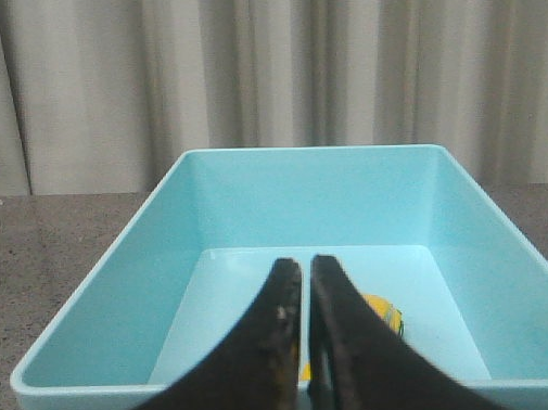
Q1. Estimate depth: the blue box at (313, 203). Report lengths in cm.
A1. 51.1

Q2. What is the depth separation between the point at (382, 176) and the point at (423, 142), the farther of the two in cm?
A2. 20.4

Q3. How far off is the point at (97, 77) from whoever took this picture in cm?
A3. 65.0

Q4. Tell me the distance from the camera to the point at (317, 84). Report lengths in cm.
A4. 67.5

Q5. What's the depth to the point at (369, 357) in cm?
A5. 7.3

